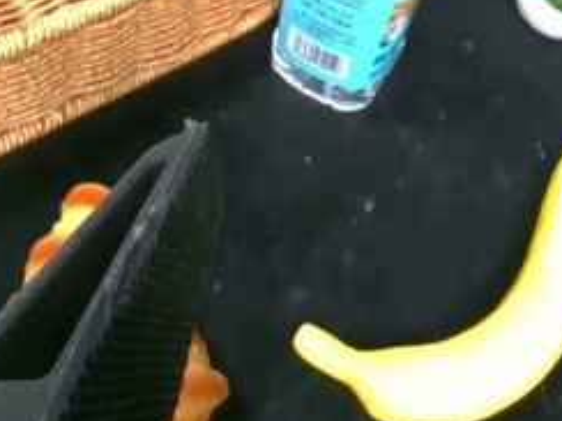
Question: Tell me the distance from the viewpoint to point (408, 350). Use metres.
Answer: 0.303 metres

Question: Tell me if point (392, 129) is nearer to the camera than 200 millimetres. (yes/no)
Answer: No

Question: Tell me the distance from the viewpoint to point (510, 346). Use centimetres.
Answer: 29.6 centimetres

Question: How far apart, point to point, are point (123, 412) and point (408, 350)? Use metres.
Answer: 0.223 metres

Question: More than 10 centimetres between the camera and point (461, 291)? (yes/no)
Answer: Yes

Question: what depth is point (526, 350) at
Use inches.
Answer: 11.7 inches

